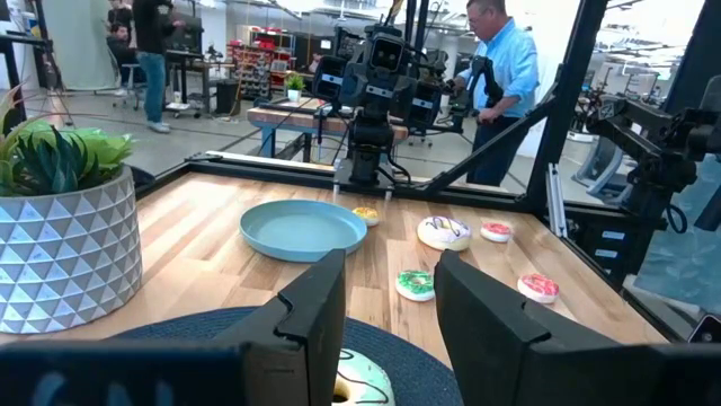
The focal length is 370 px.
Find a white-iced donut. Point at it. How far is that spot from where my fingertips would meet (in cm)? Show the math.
Where the fingertips would meet: at (397, 270), depth ≈ 11.0 cm
White-iced donut: at (444, 232), depth ≈ 57.7 cm
Ahead = object depth − fingertip depth = 57.7 − 11.0 = 46.7 cm
Right of the fingertips ≈ 11.8 cm
Down from the fingertips ≈ 2.3 cm
Distance = √(ahead² + right² + down²) = √(46.7² + 11.8² + 2.3²) = 48.2 cm
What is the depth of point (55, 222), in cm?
28.6
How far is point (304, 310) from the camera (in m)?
0.068
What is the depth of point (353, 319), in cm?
37.7
